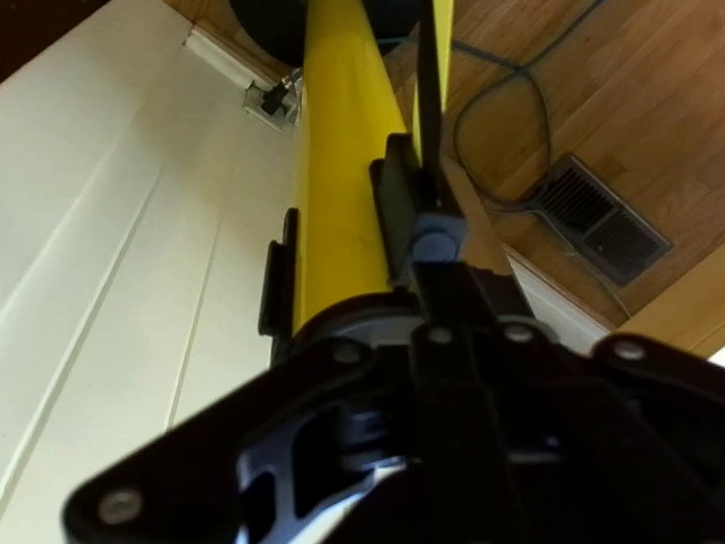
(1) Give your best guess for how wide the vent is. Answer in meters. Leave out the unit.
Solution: 0.13
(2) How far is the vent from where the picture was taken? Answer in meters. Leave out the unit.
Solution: 1.38
